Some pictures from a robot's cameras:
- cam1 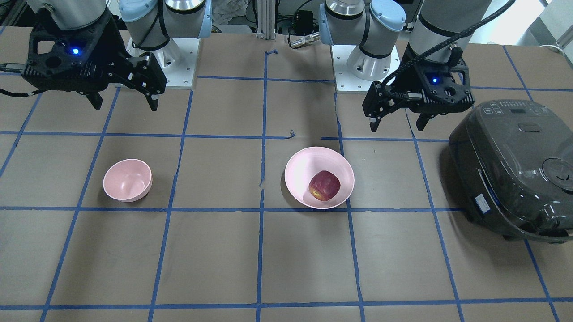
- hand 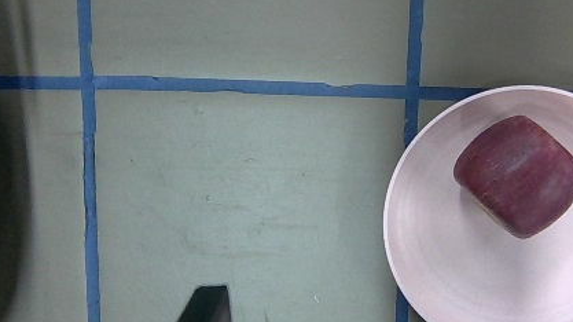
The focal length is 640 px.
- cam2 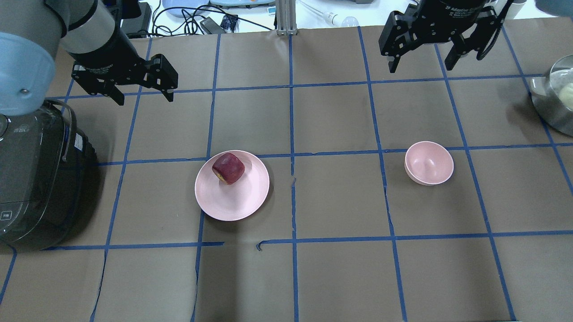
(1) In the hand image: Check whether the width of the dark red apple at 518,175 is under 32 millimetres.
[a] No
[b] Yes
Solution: [a] No
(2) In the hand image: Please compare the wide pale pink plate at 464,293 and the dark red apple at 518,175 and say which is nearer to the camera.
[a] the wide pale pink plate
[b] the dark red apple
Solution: [b] the dark red apple
